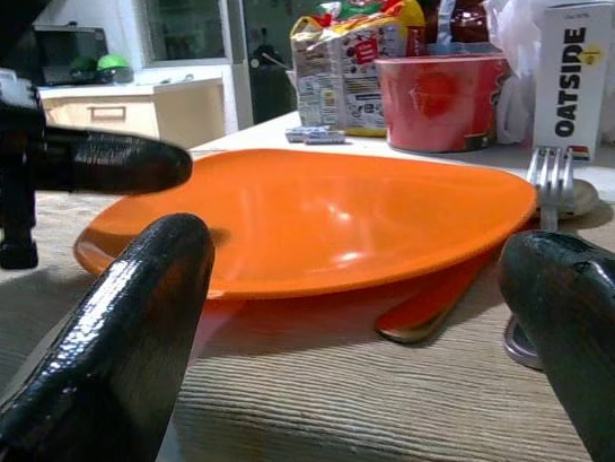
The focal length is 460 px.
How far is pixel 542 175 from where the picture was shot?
255mm

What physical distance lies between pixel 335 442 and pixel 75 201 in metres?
0.271

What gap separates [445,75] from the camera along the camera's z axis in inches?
14.86

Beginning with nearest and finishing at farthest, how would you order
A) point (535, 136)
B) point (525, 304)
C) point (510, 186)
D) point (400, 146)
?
1. point (525, 304)
2. point (510, 186)
3. point (535, 136)
4. point (400, 146)

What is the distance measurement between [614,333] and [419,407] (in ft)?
0.212

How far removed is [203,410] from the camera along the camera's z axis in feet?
0.426

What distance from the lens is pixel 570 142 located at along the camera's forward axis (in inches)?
13.94

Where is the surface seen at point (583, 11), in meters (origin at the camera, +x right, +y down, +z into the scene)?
(0.199, -0.157, 0.313)

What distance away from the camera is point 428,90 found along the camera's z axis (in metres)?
0.388

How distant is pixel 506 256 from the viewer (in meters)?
0.097

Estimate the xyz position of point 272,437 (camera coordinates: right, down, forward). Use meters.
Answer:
(-0.009, 0.055, 0.121)

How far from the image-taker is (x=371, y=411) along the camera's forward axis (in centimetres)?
11.9

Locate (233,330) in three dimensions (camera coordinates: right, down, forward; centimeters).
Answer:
(-2.6, 3.4, 15.9)

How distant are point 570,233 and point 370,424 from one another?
0.164 m

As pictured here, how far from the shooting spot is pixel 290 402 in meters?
0.125

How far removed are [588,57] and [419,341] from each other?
0.970ft

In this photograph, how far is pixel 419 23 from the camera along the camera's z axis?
49.4 cm

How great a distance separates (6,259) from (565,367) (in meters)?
0.205

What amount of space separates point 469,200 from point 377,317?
11.8 centimetres

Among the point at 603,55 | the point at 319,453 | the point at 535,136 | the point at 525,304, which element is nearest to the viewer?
the point at 525,304

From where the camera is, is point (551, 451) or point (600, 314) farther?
point (551, 451)

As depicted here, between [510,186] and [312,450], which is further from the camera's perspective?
[510,186]

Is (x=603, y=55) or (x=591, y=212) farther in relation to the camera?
(x=603, y=55)
